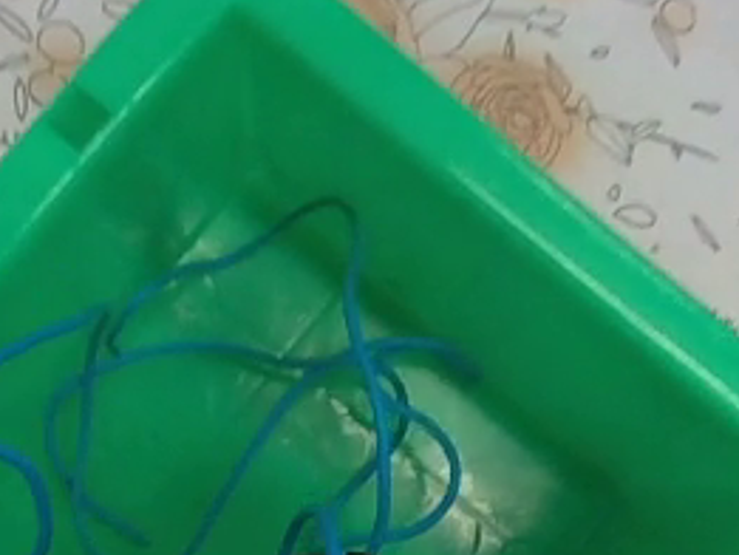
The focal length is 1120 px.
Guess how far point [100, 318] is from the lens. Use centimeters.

approximately 20.3cm

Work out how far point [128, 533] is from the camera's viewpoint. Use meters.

approximately 0.210m

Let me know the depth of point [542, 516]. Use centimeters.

approximately 21.9cm

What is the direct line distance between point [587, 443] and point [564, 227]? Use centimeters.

approximately 6.4cm

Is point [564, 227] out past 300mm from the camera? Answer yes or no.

no

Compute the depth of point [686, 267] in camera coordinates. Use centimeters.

approximately 23.4cm

